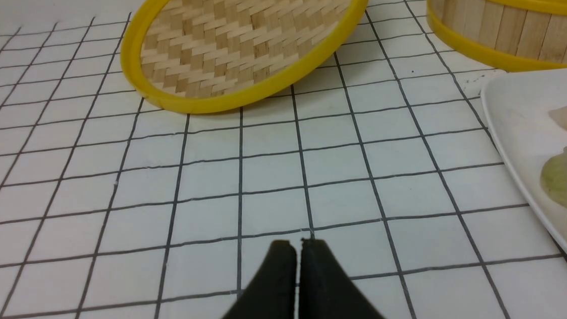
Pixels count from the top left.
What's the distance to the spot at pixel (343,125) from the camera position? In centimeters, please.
37.9 centimeters.
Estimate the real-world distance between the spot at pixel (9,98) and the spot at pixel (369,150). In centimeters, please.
35.5 centimeters.
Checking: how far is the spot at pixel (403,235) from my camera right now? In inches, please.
11.4 inches.
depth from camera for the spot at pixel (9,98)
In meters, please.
0.453 meters.
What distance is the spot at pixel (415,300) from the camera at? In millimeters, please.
257 millimeters.
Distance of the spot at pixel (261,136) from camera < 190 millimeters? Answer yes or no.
No.
